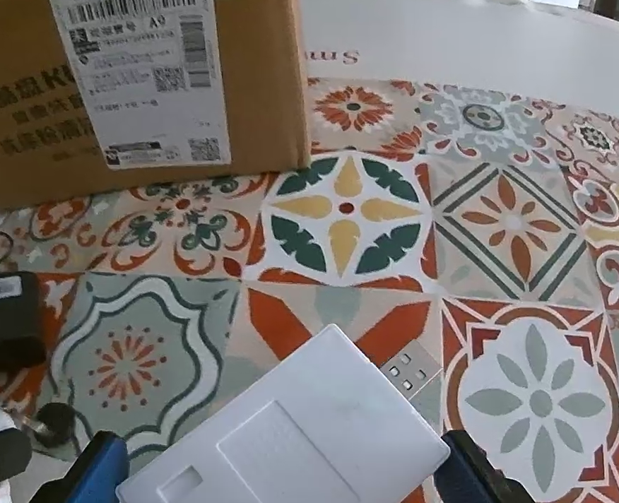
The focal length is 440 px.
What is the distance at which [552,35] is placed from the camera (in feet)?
1.294

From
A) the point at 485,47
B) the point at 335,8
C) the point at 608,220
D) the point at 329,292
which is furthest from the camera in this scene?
the point at 335,8

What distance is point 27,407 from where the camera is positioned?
0.560 feet

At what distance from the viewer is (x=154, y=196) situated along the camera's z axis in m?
0.253

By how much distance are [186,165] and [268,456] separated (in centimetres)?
18.8

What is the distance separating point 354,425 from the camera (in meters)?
0.101

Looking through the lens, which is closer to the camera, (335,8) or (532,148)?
(532,148)

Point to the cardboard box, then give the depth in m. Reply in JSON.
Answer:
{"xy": [161, 78], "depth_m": 0.194}

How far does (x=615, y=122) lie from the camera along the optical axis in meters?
0.286

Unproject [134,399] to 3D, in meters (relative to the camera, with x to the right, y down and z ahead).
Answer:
(-0.077, 0.063, 0.172)

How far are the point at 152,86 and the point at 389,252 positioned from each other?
5.65 inches

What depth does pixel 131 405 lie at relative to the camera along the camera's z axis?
170mm

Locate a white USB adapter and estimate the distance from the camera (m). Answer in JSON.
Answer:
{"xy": [285, 484], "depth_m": 0.093}

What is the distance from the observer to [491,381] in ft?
0.547

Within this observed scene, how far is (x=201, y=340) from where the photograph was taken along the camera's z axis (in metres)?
0.188

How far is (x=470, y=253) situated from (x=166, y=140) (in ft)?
0.558

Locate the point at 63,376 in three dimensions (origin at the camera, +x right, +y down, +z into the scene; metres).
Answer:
(-0.119, 0.058, 0.180)

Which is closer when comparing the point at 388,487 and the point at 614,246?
the point at 388,487

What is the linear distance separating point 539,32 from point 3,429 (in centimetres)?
56.2
